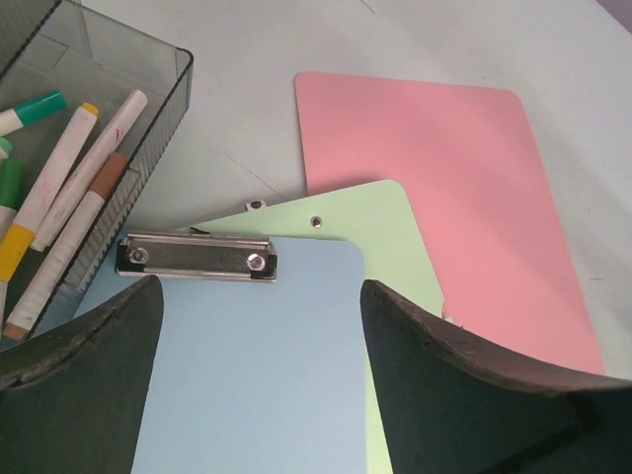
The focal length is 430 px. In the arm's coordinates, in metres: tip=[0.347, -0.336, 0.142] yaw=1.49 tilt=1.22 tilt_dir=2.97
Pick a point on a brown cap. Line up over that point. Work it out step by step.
Brown cap: at (12, 331)
Where the gripper would land: (216, 328)
Offset right in the picture ~ -0.111 m
Offset up in the picture ~ -0.004 m
Picture right, in the arm's axes = (cos(yaw), sin(yaw)) = (cos(1.49), sin(1.49)) = (0.081, 0.997)
Picture up, in the arm's axes = (-sin(yaw), cos(yaw)) = (-0.997, 0.081)
Move = offset right * picture right + offset up * picture up = -0.111 * (0.081, 0.997) + (-0.004) * (-0.997, 0.081) = (-0.005, -0.111) m
New position = tip + move = (0.347, -0.336) + (-0.005, -0.111) = (0.342, -0.447) m
Length of the move = sqrt((-0.005)**2 + (-0.111)**2) = 0.111 m
Lined up before moving (within 0.02 m)? 0.111 >= 0.02, so no
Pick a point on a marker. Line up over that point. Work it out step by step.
Marker: at (9, 254)
Where the gripper would land: (216, 328)
Offset right in the picture ~ -0.116 m
Offset up in the picture ~ 0.036 m
Picture right, in the arm's axes = (cos(yaw), sin(yaw)) = (cos(1.49), sin(1.49)) = (0.081, 0.997)
Picture up, in the arm's axes = (-sin(yaw), cos(yaw)) = (-0.997, 0.081)
Move = offset right * picture right + offset up * picture up = -0.116 * (0.081, 0.997) + 0.036 * (-0.997, 0.081) = (-0.045, -0.113) m
New position = tip + move = (0.347, -0.336) + (-0.045, -0.113) = (0.302, -0.449) m
Length of the move = sqrt((-0.045)**2 + (-0.113)**2) = 0.122 m
Lined up before moving (within 0.02 m)? 0.122 >= 0.02, so no
